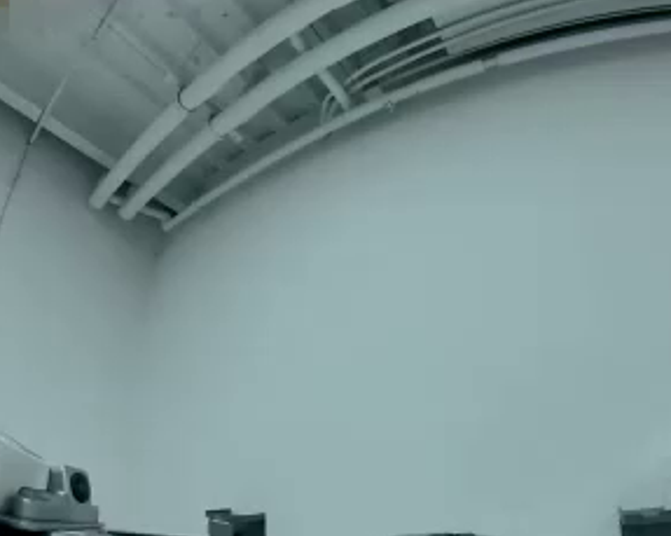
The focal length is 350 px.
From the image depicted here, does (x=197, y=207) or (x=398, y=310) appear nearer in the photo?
(x=398, y=310)

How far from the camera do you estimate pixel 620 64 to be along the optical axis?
987 millimetres

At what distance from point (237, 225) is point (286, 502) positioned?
4.441ft

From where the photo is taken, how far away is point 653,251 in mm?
632

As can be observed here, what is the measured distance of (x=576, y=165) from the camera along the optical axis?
88.8cm

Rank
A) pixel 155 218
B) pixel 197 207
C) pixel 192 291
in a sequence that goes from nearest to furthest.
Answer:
pixel 192 291 < pixel 197 207 < pixel 155 218

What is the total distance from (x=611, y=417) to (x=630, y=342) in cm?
17.9

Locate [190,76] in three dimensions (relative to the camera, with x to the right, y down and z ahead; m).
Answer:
(-0.812, -1.030, 1.943)

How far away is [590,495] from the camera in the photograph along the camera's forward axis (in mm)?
475

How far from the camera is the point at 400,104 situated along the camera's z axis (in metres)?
1.582

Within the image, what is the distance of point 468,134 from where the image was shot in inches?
47.99

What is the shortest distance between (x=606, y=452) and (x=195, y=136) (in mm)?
2028

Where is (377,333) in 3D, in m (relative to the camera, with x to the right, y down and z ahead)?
(0.117, 0.187, 1.022)

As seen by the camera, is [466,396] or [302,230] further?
[302,230]

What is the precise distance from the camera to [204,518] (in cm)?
116.4

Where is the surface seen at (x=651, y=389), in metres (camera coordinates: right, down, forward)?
(0.635, 0.225, 0.497)

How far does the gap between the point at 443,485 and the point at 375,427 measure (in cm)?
25.0

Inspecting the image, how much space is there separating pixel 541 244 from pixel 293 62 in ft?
3.939

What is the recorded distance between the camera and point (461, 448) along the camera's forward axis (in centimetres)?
70.3

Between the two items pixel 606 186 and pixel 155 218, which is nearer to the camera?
pixel 606 186

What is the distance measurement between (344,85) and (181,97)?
0.702 meters

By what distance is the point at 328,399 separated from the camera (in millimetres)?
1024

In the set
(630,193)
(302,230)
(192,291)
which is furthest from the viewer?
(192,291)
